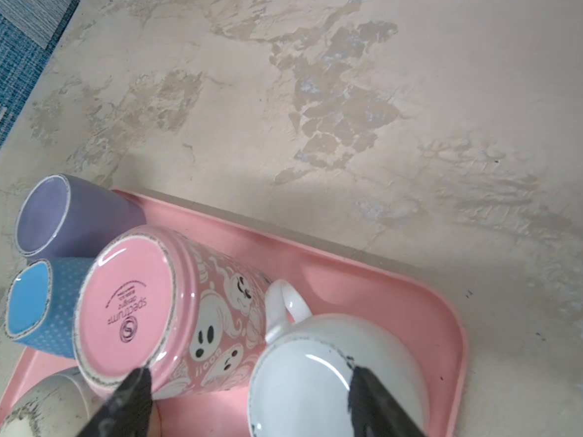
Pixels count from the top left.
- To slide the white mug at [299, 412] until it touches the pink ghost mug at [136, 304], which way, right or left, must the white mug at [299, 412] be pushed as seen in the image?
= left
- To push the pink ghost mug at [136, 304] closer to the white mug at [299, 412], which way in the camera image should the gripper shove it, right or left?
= right
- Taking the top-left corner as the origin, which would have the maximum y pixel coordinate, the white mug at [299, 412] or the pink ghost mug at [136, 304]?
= the white mug
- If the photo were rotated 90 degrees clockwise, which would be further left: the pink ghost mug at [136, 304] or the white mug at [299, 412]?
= the white mug
